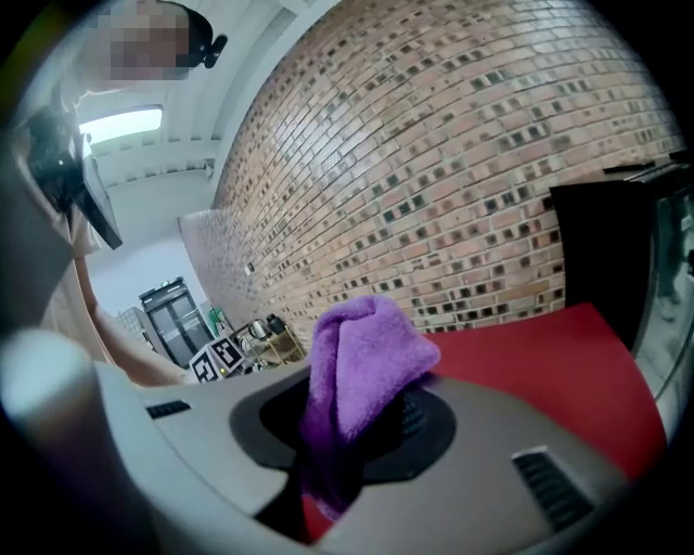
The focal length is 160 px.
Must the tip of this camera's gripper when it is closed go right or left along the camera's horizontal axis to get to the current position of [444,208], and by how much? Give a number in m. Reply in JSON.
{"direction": "right", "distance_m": 0.375}

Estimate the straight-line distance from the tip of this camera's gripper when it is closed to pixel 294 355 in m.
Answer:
1.861

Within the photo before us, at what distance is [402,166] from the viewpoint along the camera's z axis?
550mm

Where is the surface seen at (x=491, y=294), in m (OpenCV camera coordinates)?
(0.596, 0.074, 0.538)

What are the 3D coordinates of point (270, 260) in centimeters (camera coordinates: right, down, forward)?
(-64.8, -13.5, 132.2)

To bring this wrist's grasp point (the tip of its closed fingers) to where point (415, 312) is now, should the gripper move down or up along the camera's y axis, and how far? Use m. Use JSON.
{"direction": "down", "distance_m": 0.129}

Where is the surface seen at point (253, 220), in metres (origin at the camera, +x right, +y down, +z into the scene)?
(-0.795, -0.478, 1.249)

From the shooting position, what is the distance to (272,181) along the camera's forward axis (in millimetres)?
951

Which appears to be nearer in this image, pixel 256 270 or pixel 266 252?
pixel 266 252

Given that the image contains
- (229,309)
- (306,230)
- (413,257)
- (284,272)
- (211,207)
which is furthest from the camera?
(229,309)

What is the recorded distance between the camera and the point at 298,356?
1723 millimetres

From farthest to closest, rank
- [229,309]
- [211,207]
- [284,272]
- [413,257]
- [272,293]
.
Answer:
[229,309] → [211,207] → [272,293] → [284,272] → [413,257]

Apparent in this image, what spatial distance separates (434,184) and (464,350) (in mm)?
565

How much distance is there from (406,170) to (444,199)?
0.606 ft

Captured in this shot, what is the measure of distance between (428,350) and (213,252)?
3221mm

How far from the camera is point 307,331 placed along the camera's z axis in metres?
1.443

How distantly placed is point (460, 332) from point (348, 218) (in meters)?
0.666

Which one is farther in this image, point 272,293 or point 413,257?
point 272,293

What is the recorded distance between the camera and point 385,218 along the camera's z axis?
0.677 m

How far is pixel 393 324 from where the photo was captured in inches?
3.46

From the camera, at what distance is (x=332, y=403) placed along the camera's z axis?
0.075m

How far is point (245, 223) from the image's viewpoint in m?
1.340

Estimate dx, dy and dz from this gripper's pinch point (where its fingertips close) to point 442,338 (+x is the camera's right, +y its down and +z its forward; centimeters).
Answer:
(31.0, 14.3, 34.4)

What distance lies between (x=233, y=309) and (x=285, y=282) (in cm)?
238.2

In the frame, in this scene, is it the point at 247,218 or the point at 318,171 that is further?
the point at 247,218

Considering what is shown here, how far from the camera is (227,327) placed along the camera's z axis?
3491 mm

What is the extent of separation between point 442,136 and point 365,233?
0.513 m
